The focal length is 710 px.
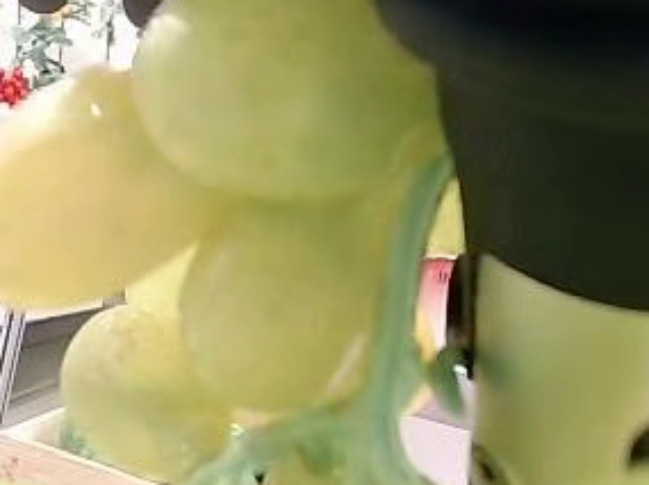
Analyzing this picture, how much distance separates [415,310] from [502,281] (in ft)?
0.04

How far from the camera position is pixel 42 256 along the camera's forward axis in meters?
0.08

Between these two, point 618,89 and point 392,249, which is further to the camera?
point 392,249

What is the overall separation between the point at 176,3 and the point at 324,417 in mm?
50

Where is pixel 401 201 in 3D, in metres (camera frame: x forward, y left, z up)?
(0.081, -0.008, 0.005)

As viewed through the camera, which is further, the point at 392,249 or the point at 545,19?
the point at 392,249

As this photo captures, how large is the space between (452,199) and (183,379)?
0.04 metres

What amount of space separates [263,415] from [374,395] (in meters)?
0.02

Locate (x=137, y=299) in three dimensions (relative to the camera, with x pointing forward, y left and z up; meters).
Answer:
(0.099, 0.027, -0.008)

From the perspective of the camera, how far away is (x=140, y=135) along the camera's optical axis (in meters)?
0.08

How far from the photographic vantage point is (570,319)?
7.1cm

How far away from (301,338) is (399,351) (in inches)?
0.44

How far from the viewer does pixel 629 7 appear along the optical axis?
0.06 m

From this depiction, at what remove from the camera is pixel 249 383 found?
0.279 feet

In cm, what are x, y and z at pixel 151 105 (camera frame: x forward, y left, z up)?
(7.7, 1.9, 1.5)

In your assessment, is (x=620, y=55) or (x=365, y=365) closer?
(x=620, y=55)

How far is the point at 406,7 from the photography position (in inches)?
2.56

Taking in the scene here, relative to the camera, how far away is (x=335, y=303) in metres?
0.08

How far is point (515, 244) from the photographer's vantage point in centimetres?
7.1

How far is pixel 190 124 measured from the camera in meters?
0.08
